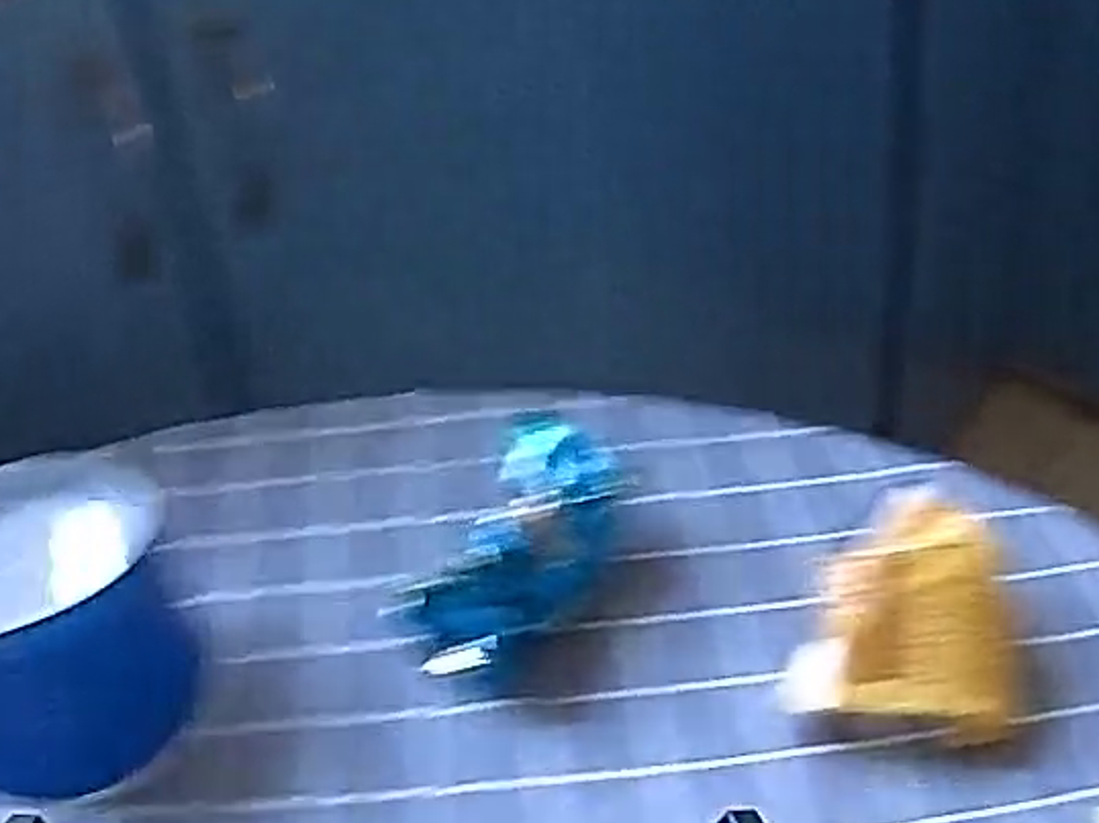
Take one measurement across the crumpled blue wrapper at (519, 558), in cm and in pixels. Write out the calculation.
Actual span ≈ 3.5 cm
Edge pixels: (472, 529), (589, 600)
Span in pixels = √((589 − 472)² + (600 − 529)²) = 137 px
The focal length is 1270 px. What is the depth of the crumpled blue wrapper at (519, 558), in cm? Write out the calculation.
Distance from the camera = focal length × actual span / span in pixels = 1270 × 3.5 / 137 = 32.4 cm
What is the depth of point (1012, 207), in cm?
126.0
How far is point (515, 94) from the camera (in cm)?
67.3
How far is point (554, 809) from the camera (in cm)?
28.3
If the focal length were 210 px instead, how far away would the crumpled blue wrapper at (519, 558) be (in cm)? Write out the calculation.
Distance from the camera = focal length × actual span / span in pixels = 210 × 3.5 / 137 = 5.4 cm
